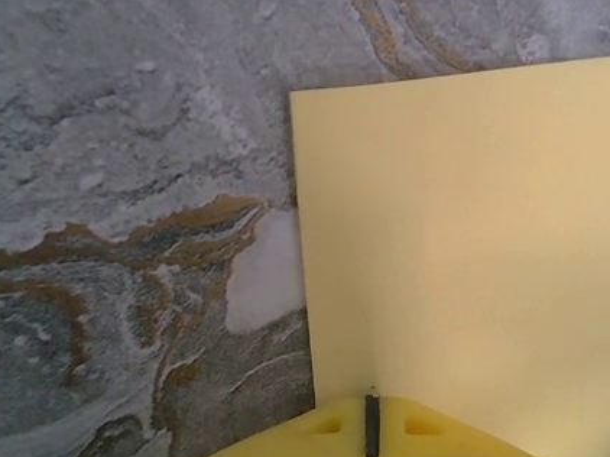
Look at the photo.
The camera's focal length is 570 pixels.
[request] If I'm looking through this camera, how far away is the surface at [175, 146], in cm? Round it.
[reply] 7
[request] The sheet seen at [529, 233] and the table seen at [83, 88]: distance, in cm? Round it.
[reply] 7
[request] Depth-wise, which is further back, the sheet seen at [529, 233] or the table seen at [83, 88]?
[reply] sheet
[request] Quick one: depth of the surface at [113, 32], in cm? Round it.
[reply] 7
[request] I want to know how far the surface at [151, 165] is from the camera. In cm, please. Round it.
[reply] 7
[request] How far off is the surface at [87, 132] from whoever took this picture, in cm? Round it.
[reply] 7
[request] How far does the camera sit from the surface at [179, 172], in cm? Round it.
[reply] 8
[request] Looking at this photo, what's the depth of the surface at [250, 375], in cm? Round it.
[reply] 9
